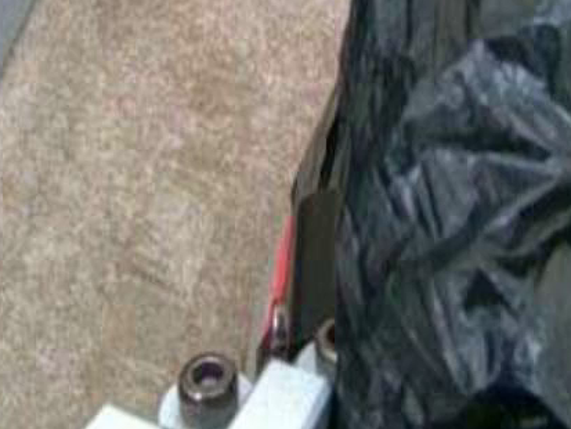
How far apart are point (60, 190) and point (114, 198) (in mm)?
34

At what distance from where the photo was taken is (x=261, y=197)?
47.6 cm

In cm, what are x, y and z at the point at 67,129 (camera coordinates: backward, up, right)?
(-47.4, 4.4, -14.8)

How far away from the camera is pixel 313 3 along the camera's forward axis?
55.9cm

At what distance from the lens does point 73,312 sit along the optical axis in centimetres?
42.3

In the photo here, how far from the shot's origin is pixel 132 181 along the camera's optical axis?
46.4 centimetres

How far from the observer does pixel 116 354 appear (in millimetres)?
415

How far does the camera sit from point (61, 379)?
405 millimetres

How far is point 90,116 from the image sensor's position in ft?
1.579

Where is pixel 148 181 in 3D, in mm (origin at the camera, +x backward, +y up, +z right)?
(-466, 17, -91)

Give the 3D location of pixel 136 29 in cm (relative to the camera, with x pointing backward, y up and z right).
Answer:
(-51.9, 10.6, -11.2)

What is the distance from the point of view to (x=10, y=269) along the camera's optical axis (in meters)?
0.427

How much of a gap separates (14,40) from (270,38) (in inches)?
7.29

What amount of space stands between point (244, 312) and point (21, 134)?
0.577 feet

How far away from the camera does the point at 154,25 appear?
0.523m

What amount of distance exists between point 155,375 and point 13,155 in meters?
0.151
